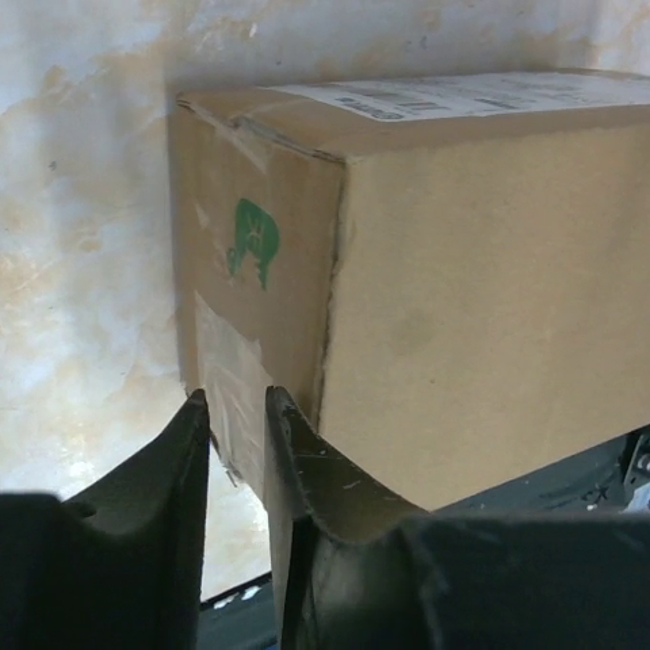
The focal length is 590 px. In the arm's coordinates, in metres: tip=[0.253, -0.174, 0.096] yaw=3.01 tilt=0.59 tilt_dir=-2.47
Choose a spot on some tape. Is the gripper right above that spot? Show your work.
Tape: pixel (230, 375)
Where the gripper would land: (146, 287)
Offset right in the image: about 0.015 m
Offset up in the image: about -0.018 m
Image right, in the arm's axes = (cos(yaw), sin(yaw)) = (cos(3.01), sin(3.01)) = (-0.991, 0.131)
Image up, in the arm's axes = (-sin(yaw), cos(yaw)) = (-0.131, -0.991)
Move = offset right * image right + offset up * image up = 0.015 * (-0.991, 0.131) + (-0.018) * (-0.131, -0.991) = (-0.013, 0.020) m
Goal = tip + move = (0.253, -0.174) + (-0.013, 0.020) = (0.240, -0.154) m
Distance to move = sqrt((-0.013)^2 + 0.020^2) = 0.024 m
Lined up (within 0.02 m)? 0.024 >= 0.02, so no
